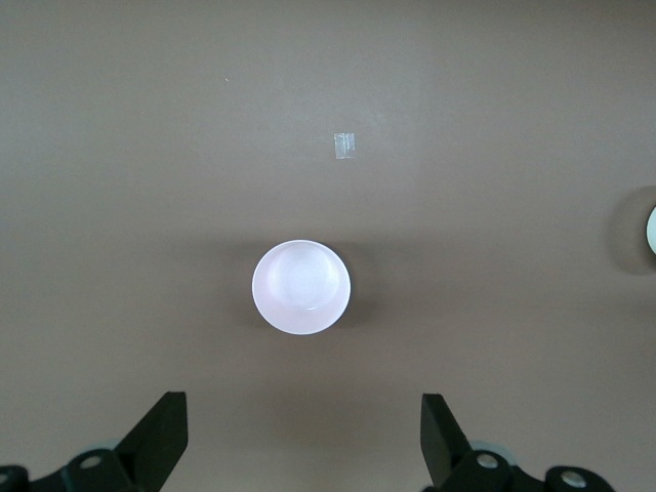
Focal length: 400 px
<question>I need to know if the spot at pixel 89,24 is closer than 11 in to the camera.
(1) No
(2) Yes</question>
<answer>1</answer>
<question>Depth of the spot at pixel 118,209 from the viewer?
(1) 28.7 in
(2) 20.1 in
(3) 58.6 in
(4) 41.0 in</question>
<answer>2</answer>
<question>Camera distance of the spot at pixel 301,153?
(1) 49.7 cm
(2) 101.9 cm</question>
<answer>1</answer>
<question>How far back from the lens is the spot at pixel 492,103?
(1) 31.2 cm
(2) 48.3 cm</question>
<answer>2</answer>
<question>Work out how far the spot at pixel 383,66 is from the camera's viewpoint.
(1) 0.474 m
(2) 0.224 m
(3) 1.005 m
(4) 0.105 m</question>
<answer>1</answer>
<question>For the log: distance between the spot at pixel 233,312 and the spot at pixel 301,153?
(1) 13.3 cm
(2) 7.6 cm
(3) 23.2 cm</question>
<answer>3</answer>
